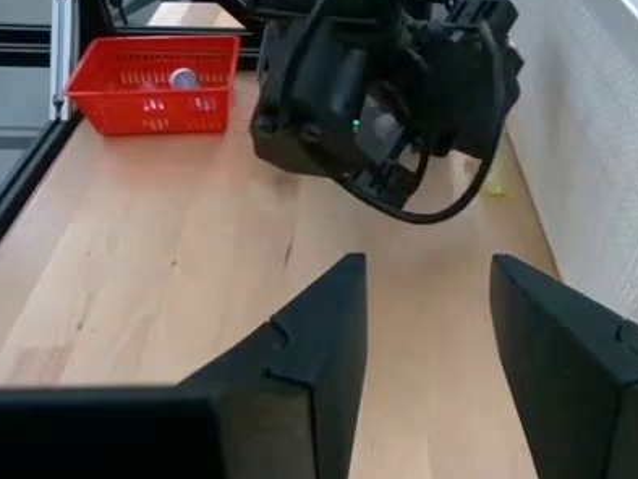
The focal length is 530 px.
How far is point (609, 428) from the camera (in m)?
0.06
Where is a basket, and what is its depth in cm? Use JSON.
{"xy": [123, 94], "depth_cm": 47.3}
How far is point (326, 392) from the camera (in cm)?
6.6
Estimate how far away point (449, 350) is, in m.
0.36
